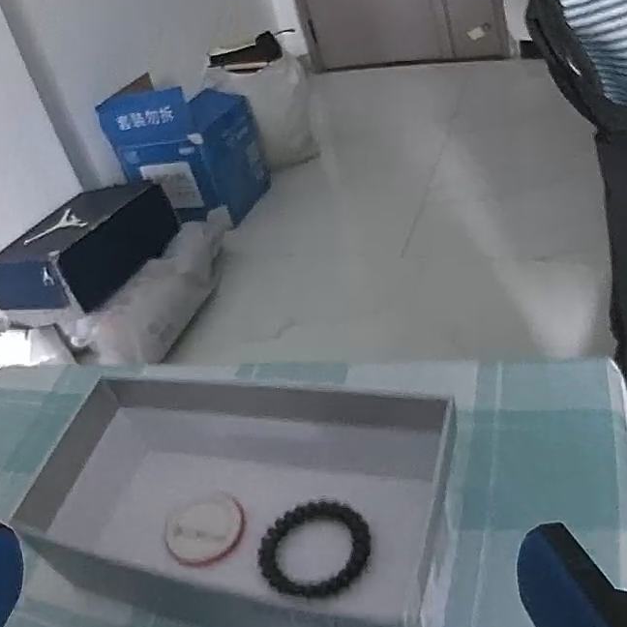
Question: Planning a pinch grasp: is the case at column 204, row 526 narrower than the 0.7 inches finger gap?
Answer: No.

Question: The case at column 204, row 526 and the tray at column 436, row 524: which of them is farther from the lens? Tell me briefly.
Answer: The case is the more distant one.

